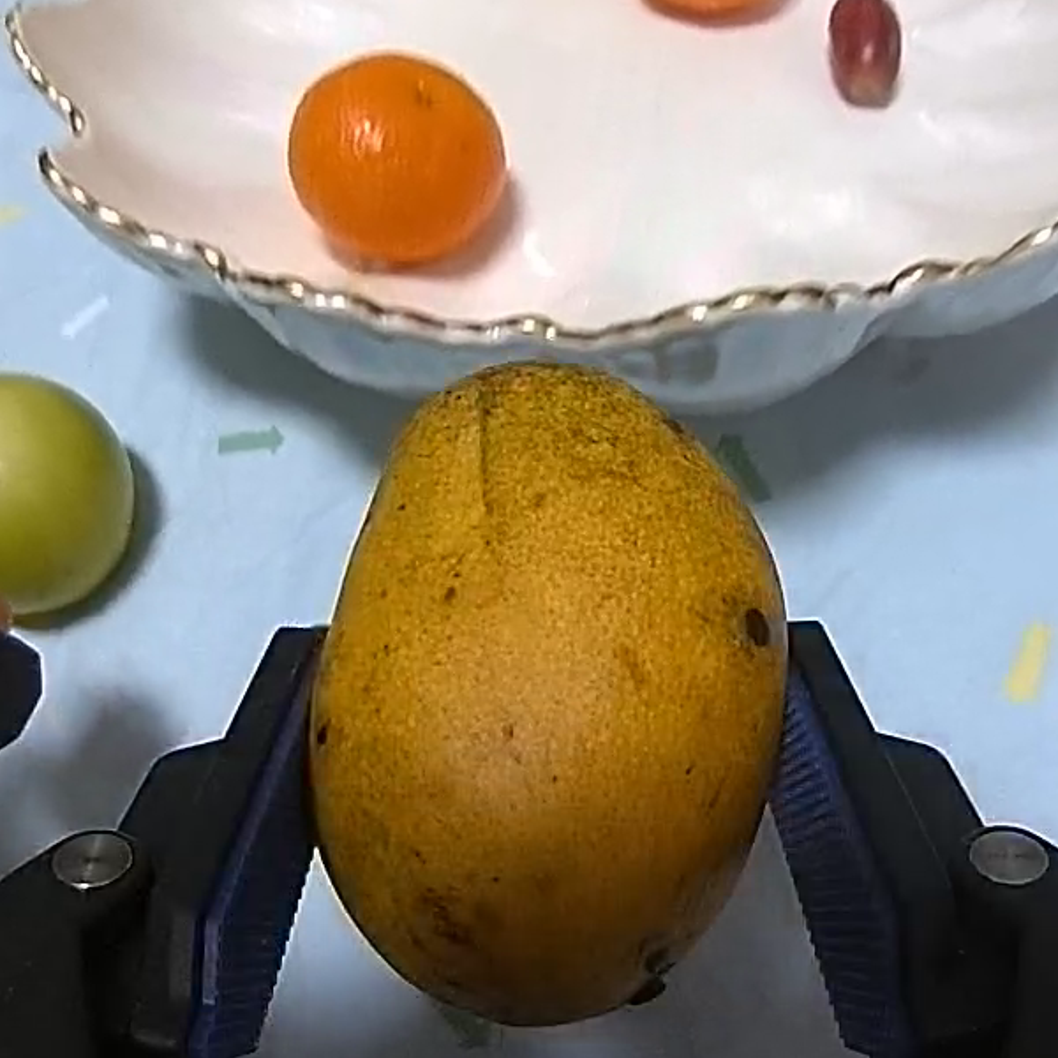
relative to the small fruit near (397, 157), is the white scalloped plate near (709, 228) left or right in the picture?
right
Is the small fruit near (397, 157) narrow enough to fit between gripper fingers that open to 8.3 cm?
yes
